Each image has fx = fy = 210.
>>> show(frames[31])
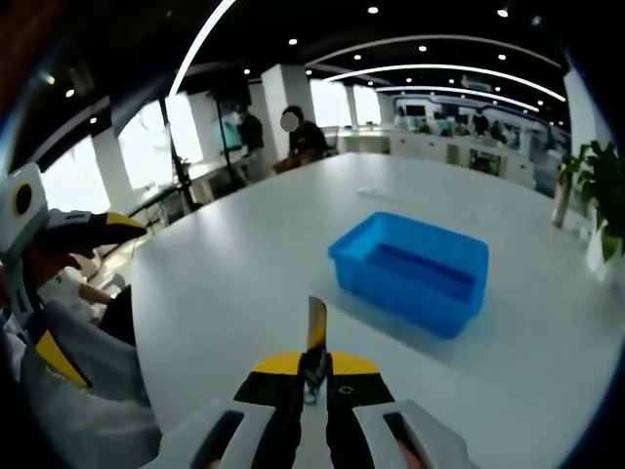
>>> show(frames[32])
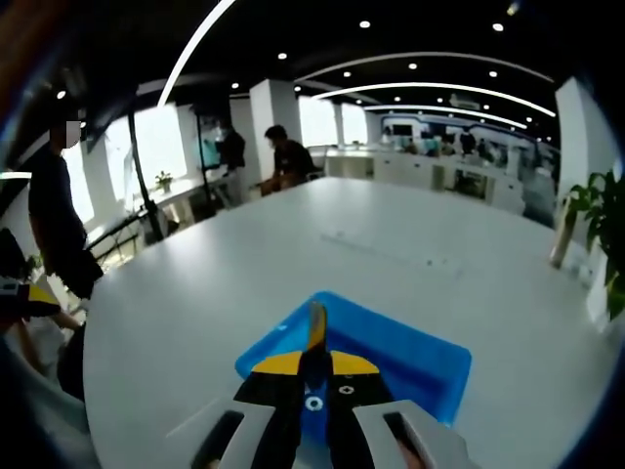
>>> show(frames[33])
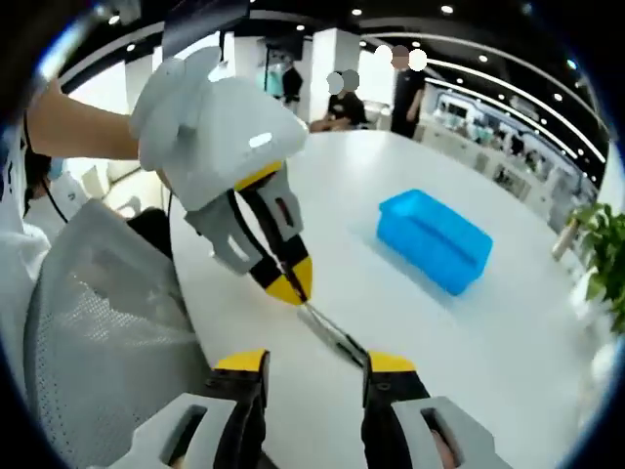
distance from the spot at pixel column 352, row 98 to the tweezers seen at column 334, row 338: 93.1 in
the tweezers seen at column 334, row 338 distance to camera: 7.5 in
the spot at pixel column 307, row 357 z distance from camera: 6.9 in
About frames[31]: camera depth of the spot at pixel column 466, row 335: 6.3 in
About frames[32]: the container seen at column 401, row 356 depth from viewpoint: 6.7 in
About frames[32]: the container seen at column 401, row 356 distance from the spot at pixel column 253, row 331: 6.9 in
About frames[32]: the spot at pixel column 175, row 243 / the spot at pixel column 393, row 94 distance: 229.6 in
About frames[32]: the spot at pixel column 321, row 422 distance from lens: 5.3 in
